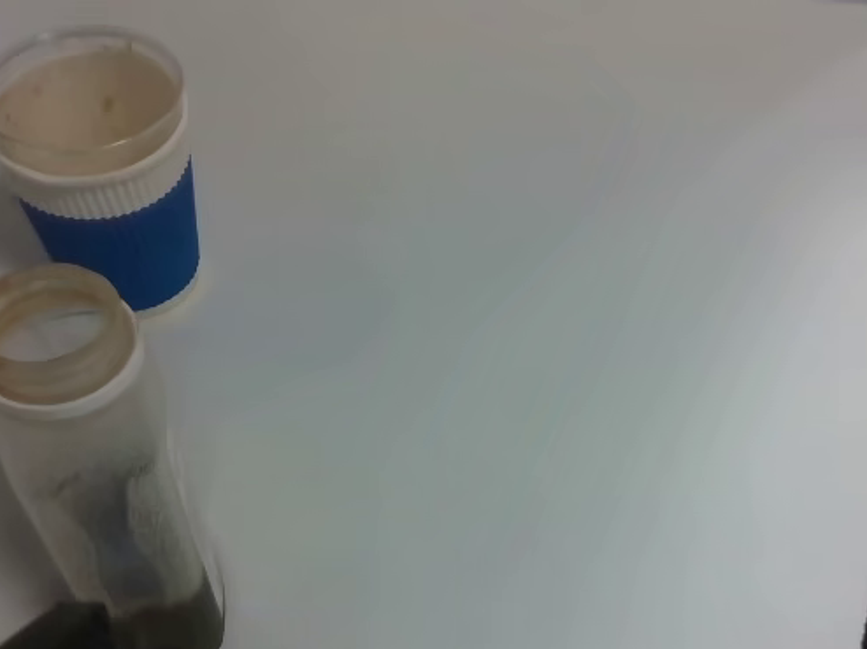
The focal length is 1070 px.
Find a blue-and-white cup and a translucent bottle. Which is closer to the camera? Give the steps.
Blue-and-white cup: at (79, 106), depth ≈ 41.4 cm
Translucent bottle: at (69, 381), depth ≈ 25.7 cm
Depths: 25.7 < 41.4
Closer to the camera: translucent bottle
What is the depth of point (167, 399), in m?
0.414
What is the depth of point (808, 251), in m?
0.503
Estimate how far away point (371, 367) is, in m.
0.434
